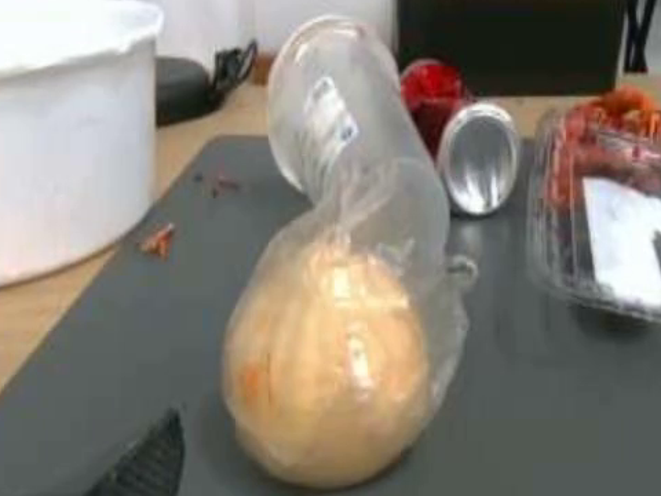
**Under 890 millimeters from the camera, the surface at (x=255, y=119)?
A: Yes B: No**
A

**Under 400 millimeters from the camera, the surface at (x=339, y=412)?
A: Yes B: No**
A

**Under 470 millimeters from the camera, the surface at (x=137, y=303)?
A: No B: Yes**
B

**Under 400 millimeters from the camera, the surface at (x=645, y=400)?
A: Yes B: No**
A

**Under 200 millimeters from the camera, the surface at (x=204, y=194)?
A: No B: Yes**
A

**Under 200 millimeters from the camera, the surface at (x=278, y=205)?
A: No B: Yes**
A

